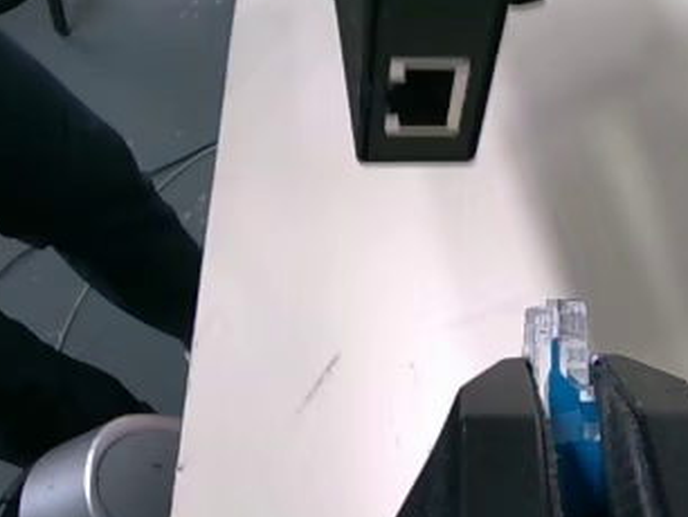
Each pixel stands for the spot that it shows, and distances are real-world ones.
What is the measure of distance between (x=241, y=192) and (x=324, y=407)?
0.309 ft

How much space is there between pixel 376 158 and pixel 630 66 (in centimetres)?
14.3

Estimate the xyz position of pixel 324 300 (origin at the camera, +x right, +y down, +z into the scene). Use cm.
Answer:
(-0.5, 1.2, 24.9)

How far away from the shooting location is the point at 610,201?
0.228m

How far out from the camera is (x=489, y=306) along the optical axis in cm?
22.3

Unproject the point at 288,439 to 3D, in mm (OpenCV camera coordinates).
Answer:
(-13, 46, 228)

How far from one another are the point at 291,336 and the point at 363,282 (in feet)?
0.081

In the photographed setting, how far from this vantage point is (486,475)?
0.068 m

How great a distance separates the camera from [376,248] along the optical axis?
252 millimetres

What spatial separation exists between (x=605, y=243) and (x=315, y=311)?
8.1 centimetres

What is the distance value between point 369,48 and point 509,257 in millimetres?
116

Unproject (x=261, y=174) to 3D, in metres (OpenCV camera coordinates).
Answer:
(-0.026, -0.027, 0.297)

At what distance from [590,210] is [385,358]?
0.217 ft

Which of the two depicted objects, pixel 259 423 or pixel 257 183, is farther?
pixel 257 183

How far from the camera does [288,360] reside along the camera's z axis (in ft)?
0.797

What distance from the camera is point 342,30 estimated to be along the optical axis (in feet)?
0.462

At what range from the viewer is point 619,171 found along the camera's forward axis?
0.232 m

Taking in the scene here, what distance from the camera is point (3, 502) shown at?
432 millimetres

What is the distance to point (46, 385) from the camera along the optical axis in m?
0.910
